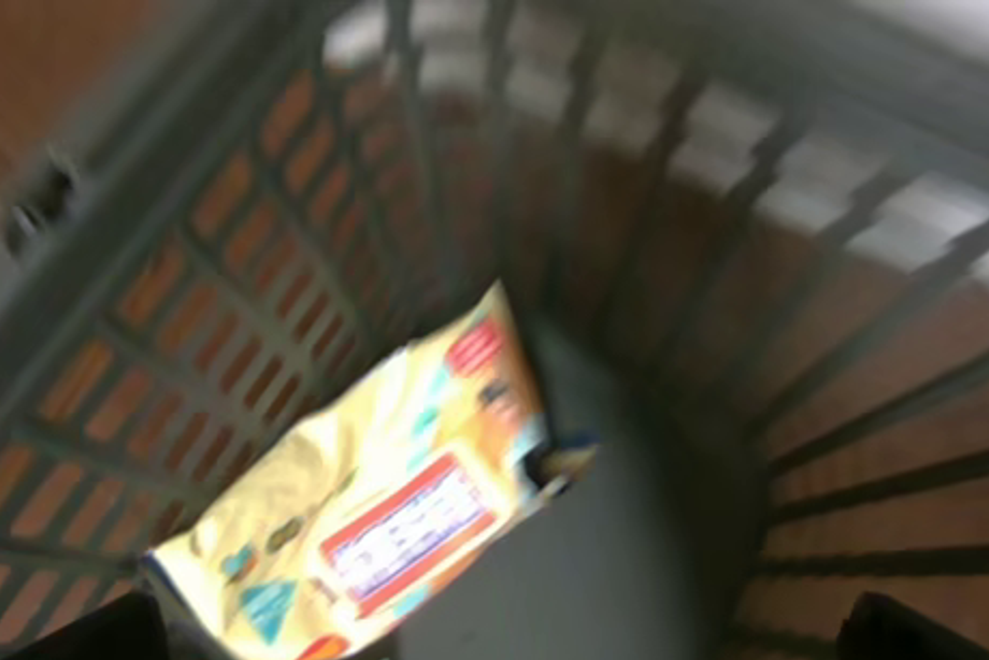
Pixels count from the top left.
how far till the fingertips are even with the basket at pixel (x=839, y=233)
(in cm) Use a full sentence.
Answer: The forward offset of the basket at pixel (x=839, y=233) from the gripper's fingertips along the gripper's pointing direction is 18 centimetres.
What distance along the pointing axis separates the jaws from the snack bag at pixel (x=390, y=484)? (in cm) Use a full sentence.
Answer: In the pointing direction, the distance still to close between the jaws and the snack bag at pixel (x=390, y=484) is 21 centimetres.
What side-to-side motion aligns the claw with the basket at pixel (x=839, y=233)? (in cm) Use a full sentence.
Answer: Measured left/right from the fingertips, the basket at pixel (x=839, y=233) sits 13 centimetres right.
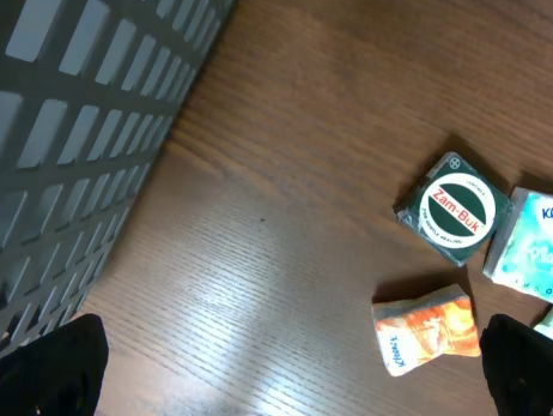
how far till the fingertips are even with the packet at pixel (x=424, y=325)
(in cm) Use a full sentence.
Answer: The forward offset of the packet at pixel (x=424, y=325) from the gripper's fingertips along the gripper's pointing direction is 15 centimetres.
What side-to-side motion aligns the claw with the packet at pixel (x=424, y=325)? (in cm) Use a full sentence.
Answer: Measured left/right from the fingertips, the packet at pixel (x=424, y=325) sits 10 centimetres right.
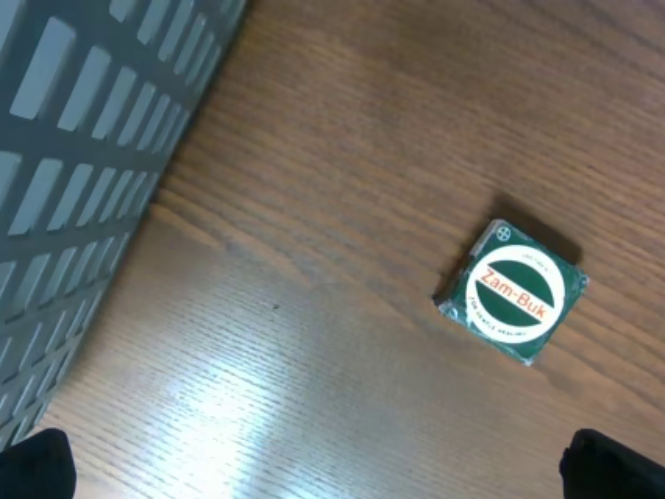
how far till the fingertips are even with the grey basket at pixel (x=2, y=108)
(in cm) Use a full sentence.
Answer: The forward offset of the grey basket at pixel (x=2, y=108) from the gripper's fingertips along the gripper's pointing direction is 6 centimetres.
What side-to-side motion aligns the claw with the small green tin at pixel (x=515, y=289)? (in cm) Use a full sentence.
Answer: Measured left/right from the fingertips, the small green tin at pixel (x=515, y=289) sits 12 centimetres right.
